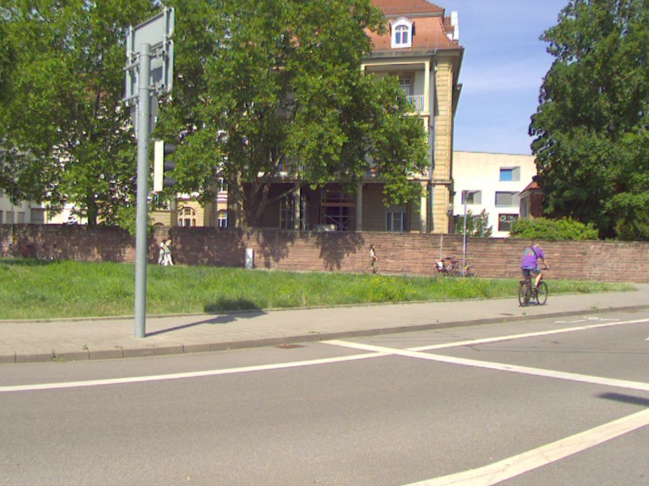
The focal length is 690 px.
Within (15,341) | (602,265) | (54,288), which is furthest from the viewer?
(602,265)

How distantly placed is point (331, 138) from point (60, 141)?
16.0m

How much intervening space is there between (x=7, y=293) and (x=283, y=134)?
82.3 feet

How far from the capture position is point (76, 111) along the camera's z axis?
43.8m

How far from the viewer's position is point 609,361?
10833 mm

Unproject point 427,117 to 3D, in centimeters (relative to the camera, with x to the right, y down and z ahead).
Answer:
(694, -828, 4900)

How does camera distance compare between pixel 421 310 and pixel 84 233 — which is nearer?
pixel 421 310

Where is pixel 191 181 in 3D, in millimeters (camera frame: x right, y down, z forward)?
(-7099, -3199, 36311)

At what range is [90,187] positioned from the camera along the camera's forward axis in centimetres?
3981

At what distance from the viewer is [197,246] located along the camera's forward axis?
135ft

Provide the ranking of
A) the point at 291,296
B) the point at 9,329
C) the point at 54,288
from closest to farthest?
1. the point at 9,329
2. the point at 54,288
3. the point at 291,296

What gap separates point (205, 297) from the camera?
1635cm

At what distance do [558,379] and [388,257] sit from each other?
30.2 meters

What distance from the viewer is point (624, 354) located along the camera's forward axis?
11.6 metres

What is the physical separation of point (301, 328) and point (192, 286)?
678 centimetres

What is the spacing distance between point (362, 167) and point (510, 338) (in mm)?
30661

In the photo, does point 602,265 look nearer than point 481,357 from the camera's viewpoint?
No

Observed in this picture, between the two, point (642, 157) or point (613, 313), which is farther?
point (642, 157)

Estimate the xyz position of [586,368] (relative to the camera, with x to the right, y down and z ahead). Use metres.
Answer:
(3.58, 1.69, 10.12)

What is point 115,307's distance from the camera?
13542mm

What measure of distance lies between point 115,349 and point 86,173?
3208cm

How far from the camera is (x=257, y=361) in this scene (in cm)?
974

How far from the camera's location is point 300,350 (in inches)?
433
